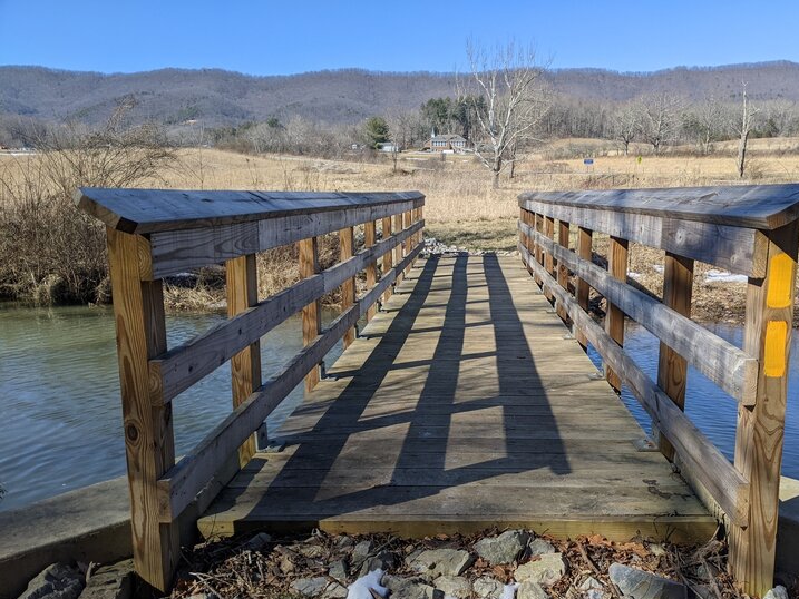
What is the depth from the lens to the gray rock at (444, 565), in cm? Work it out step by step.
Edge pixels: (408, 565), (473, 559)
Actual span parallel to the image plane ≈ 23.6 cm
Span in the image = √((473 − 408)² + (565 − 559)²) = 65 px
Focal length ≈ 750 px
Distance from the camera = focal length × actual span / span in the image = 750 × 23.6 / 65 = 272.3 cm
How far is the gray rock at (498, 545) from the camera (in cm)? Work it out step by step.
Edge pixels: (476, 554), (531, 536)
Actual span parallel to the image plane ≈ 21.2 cm
Span in the image = √((531 − 476)² + (554 − 536)²) = 58 px
Distance from the camera = focal length × actual span / span in the image = 750 × 21.2 / 58 = 274.1 cm
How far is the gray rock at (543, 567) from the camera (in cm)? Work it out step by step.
Edge pixels: (517, 582), (564, 559)
Actual span parallel to the image plane ≈ 18.6 cm
Span in the image = √((564 − 517)² + (582 − 559)²) = 52 px
Distance from the camera = focal length × actual span / span in the image = 750 × 18.6 / 52 = 268.3 cm
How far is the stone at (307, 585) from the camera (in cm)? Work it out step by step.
Edge pixels: (290, 588), (327, 585)
Actual span parallel to the image plane ≈ 13.0 cm
Span in the image = √((327 − 290)² + (588 − 585)²) = 37 px
Distance from the camera = focal length × actual span / span in the image = 750 × 13.0 / 37 = 263.5 cm
